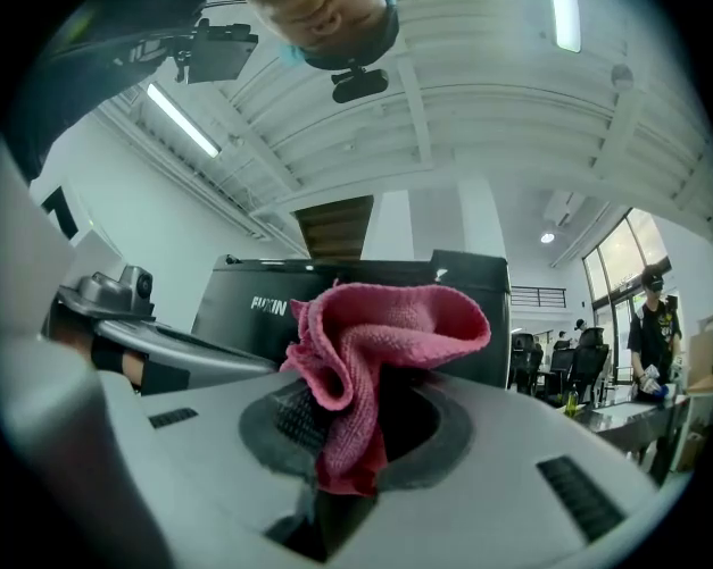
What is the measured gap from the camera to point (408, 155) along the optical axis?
1494 millimetres

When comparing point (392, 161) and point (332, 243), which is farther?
point (332, 243)

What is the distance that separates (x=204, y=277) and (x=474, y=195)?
3.84 m

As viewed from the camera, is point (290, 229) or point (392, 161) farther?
point (290, 229)

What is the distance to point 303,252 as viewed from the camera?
11.878 ft

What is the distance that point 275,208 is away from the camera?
2378 mm

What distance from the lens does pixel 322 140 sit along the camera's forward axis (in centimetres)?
149.6

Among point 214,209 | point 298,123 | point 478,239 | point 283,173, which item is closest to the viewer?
point 478,239

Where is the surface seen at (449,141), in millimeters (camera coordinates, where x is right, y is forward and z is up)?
(889, 1210, 1354)

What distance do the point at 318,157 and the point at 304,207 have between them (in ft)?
2.42

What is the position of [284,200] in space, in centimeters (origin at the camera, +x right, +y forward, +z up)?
(-102.1, 218.2, 119.3)

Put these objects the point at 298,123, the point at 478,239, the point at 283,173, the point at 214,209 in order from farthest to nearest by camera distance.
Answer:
the point at 214,209 → the point at 283,173 → the point at 298,123 → the point at 478,239

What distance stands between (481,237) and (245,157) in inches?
111.33

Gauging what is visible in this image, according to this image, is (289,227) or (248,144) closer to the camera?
(248,144)

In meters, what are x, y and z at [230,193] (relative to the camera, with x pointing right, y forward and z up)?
(-2.300, 2.470, 1.638)

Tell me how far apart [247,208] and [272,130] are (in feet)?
5.98

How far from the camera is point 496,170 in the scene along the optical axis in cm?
109.7

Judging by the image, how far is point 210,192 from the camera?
2.02m

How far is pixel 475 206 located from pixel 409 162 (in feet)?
2.81

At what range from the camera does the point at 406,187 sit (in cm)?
161.8

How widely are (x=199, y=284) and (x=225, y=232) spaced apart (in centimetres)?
106.5

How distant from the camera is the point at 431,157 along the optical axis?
1.28m

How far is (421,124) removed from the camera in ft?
3.35
